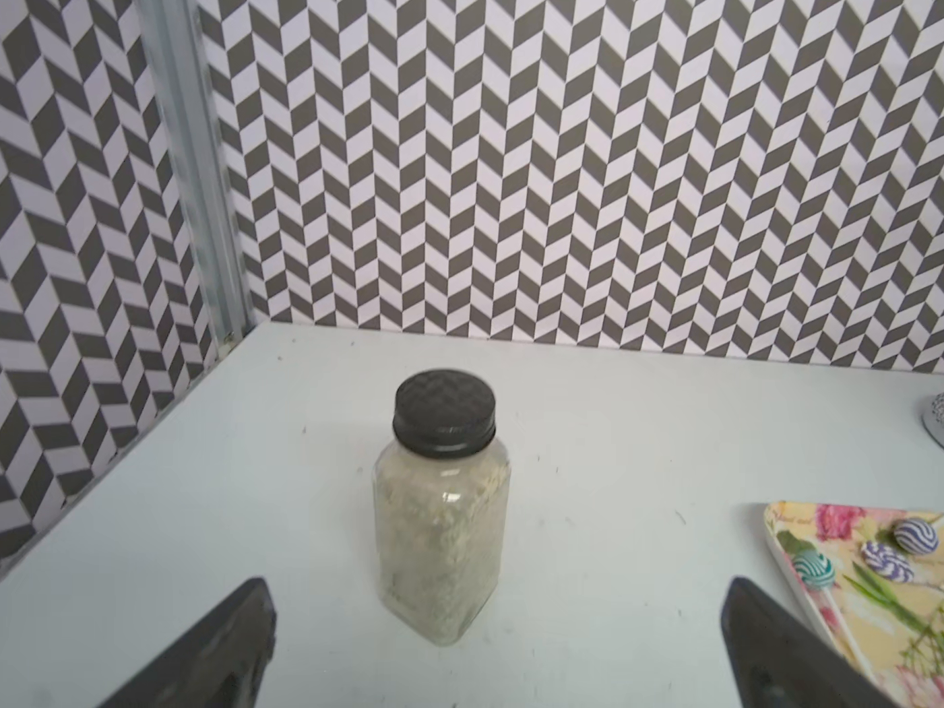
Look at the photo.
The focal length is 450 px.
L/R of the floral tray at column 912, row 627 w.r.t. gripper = right
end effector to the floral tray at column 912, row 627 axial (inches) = 3.2
